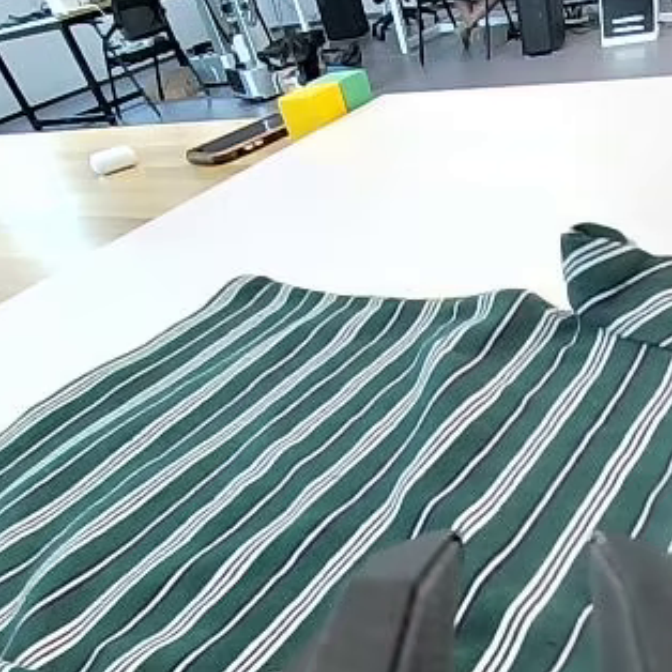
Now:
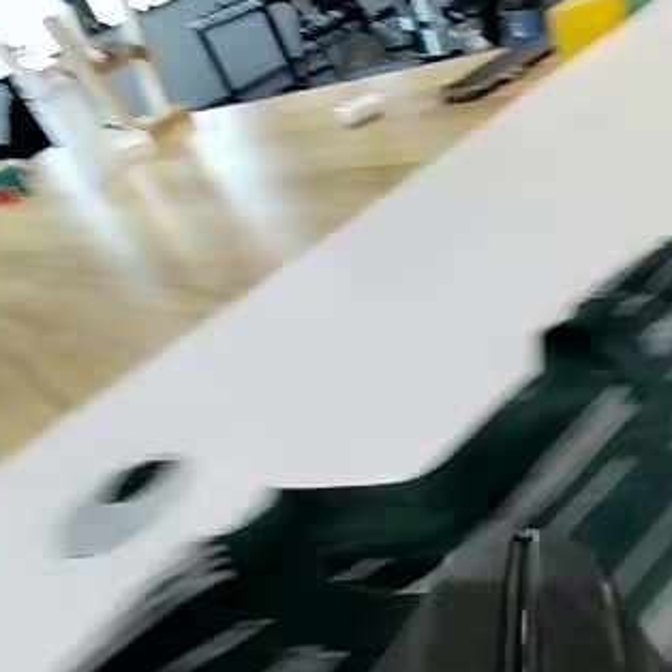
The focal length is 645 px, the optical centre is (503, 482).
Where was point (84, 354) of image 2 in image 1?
out of view
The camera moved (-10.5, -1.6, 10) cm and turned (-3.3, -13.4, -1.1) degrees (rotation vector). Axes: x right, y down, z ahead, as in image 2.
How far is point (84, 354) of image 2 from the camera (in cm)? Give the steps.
Match in image 1: out of view, so can't triangulate
Estimated depth ≈ 47.5 cm
